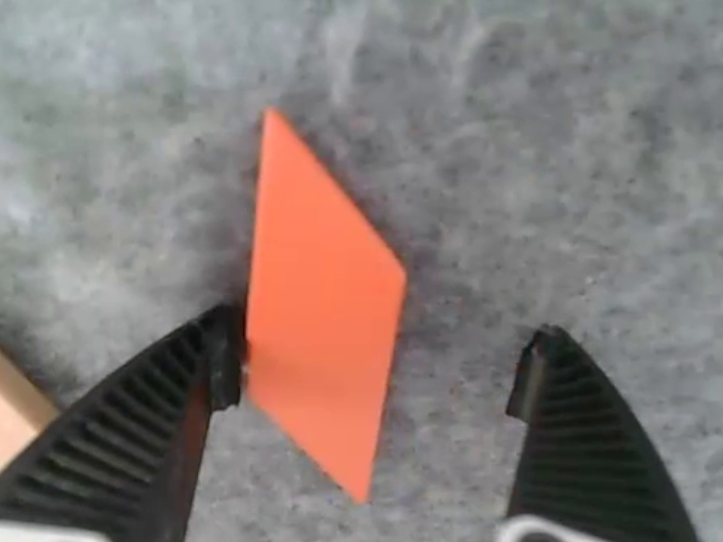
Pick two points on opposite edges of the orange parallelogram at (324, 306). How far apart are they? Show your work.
Actual size: about 2.8 cm
Endpoints: (246, 299), (401, 313)
Apparent size = sqrt((401 - 246)^2 + (313 - 299)^2) = 156 px
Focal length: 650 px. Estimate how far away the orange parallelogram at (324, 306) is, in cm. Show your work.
Depth = focal length * actual size / apparent size = 650 * 2.8 / 156 = 11.7 cm
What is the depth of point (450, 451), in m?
0.131
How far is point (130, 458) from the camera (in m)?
0.089
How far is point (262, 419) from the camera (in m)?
0.129
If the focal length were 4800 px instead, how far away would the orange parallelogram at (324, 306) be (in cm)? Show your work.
Depth = focal length * actual size / apparent size = 4800 * 2.8 / 156 = 86.2 cm
